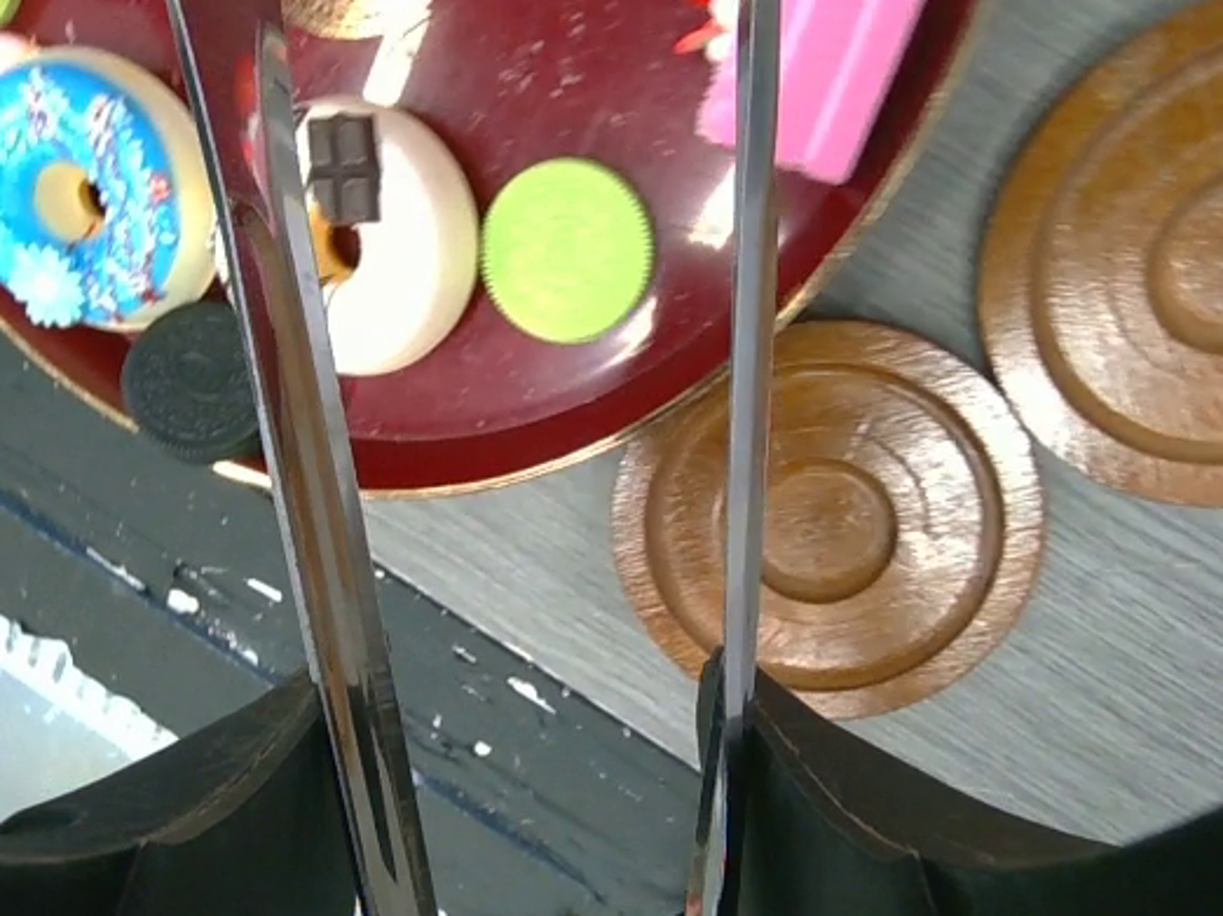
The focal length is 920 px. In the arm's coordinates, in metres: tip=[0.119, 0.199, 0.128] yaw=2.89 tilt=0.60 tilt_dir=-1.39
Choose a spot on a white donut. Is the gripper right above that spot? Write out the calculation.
White donut: at (404, 296)
Where the gripper would land: (655, 494)
Error right in the image ≈ -0.060 m
Error up in the image ≈ 0.052 m
Image right, in the arm's axes = (cos(yaw), sin(yaw)) = (cos(2.89), sin(2.89)) = (-0.969, 0.249)
Image up, in the arm's axes = (-sin(yaw), cos(yaw)) = (-0.249, -0.969)
Move = error right × image right + error up × image up = -0.060 × (-0.969, 0.249) + 0.052 × (-0.249, -0.969) = (0.045, -0.065) m
Goal = tip + move = (0.119, 0.199) + (0.045, -0.065) = (0.164, 0.134) m
Length of the move = √(0.045² + (-0.065)²) = 0.079 m
Lined up (within 0.02 m)? 0.079 ≥ 0.02, so no
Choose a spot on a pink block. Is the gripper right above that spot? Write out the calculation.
Pink block: at (846, 38)
Where the gripper would land: (655, 494)
Error right in the image ≈ 0.038 m
Error up in the image ≈ 0.104 m
Image right, in the arm's axes = (cos(yaw), sin(yaw)) = (cos(2.89), sin(2.89)) = (-0.969, 0.249)
Image up, in the arm's axes = (-sin(yaw), cos(yaw)) = (-0.249, -0.969)
Move = error right × image right + error up × image up = 0.038 × (-0.969, 0.249) + 0.104 × (-0.249, -0.969) = (-0.063, -0.091) m
Goal = tip + move = (0.119, 0.199) + (-0.063, -0.091) = (0.056, 0.108) m
Length of the move = √((-0.063)² + (-0.091)²) = 0.111 m
Lined up (within 0.02 m)? 0.111 ≥ 0.02, so no
